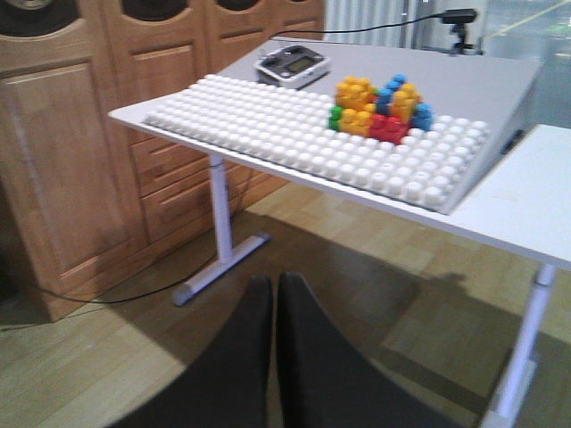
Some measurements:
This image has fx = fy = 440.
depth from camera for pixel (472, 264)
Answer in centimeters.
162.4 cm
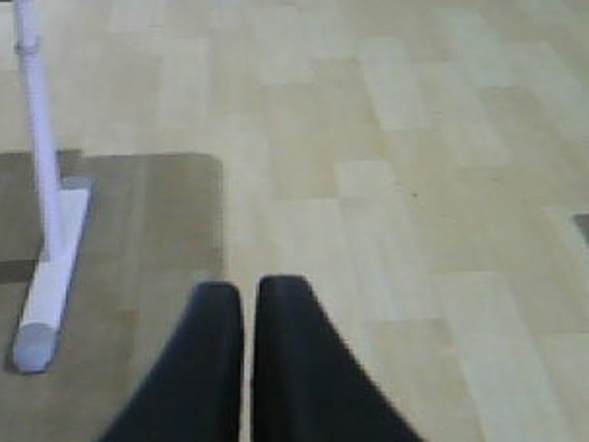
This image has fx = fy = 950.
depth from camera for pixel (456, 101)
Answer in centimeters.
213.5 cm
